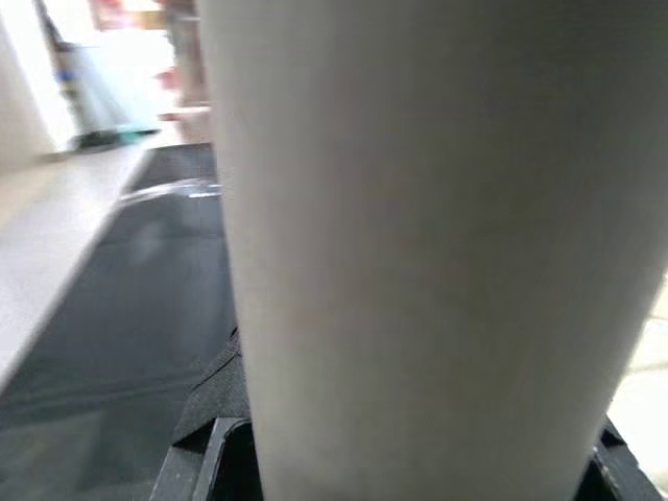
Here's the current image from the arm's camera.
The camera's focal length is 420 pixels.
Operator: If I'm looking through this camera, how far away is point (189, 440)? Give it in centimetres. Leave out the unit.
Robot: 6.3
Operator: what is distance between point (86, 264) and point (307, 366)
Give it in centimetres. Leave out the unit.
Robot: 43.8
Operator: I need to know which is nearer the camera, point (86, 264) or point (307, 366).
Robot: point (307, 366)
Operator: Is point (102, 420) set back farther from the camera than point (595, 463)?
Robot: Yes
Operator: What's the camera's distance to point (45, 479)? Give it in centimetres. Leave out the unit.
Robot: 22.2
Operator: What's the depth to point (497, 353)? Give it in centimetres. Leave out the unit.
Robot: 4.8
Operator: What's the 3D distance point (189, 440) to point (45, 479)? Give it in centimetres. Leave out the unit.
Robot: 22.7
